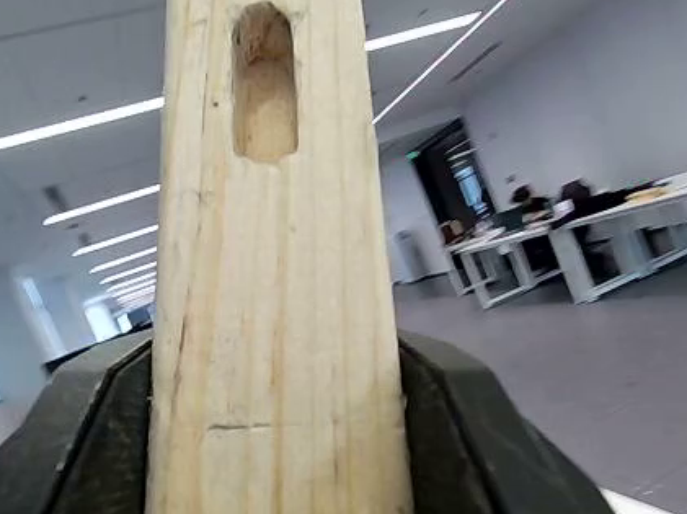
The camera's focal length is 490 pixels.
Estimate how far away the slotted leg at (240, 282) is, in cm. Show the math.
Actual size ≈ 3.9 cm
Opposite edges: (157, 282), (390, 282)
Size in pixels = 390 - 157 = 233 px
Depth = focal length · actual size / size in pixels = 490 · 3.9 / 233 = 8.2 cm
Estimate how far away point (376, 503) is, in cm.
7.0
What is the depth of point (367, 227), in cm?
8.5
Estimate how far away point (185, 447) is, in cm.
7.1
